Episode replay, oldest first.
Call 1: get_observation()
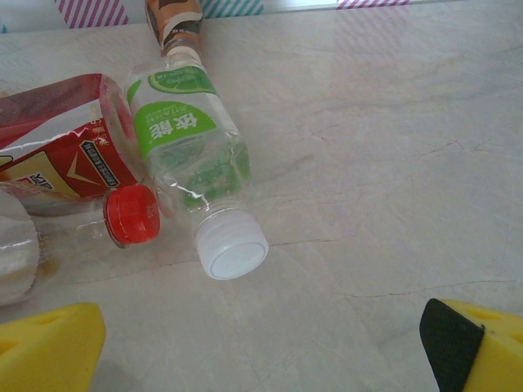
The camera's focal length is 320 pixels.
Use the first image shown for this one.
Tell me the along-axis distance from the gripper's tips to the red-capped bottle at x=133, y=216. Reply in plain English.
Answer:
Approximately 6.8 cm.
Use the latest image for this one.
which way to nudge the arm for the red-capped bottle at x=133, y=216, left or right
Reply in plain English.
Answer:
My answer: left.
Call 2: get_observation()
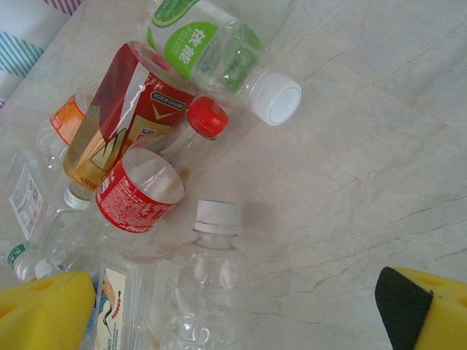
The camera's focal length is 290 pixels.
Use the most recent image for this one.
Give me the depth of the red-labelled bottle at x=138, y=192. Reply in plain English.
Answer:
Estimated at 22.3 cm.
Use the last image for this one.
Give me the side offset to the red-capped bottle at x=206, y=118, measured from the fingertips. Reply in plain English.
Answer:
Approximately 1.9 cm to the left.
